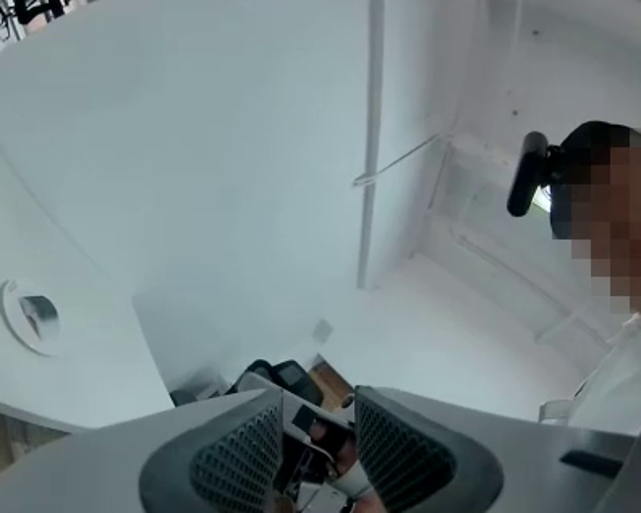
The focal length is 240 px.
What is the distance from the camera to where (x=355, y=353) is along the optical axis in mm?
2094

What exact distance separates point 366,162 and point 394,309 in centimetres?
148.2

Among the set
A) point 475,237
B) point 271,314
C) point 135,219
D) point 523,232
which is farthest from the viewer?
point 475,237

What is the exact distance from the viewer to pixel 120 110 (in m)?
0.510

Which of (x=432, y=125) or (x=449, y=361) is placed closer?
(x=432, y=125)

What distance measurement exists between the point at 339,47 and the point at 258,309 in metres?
1.426

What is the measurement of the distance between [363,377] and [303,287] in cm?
103.3

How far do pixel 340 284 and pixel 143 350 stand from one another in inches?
61.90

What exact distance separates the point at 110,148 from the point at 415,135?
1681mm

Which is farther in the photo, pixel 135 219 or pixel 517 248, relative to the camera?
pixel 517 248

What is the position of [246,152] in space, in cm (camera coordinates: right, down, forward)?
(-28.0, -39.8, 87.7)

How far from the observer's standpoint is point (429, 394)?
72.21 inches

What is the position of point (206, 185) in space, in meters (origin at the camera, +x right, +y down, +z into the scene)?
(-0.416, -0.263, 0.832)

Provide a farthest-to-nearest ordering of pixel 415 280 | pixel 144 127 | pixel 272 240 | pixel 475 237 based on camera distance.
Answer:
pixel 415 280
pixel 475 237
pixel 272 240
pixel 144 127

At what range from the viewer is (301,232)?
1352 mm

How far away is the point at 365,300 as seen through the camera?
236.3cm

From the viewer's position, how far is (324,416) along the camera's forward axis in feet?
0.625

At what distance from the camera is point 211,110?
69.7 centimetres

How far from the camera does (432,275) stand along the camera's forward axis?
8.245ft

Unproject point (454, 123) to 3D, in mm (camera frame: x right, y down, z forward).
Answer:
(1122, -1130, 1782)

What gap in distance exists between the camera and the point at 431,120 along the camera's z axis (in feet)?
5.199

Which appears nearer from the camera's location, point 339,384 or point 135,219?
point 135,219

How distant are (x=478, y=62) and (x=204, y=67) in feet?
6.506
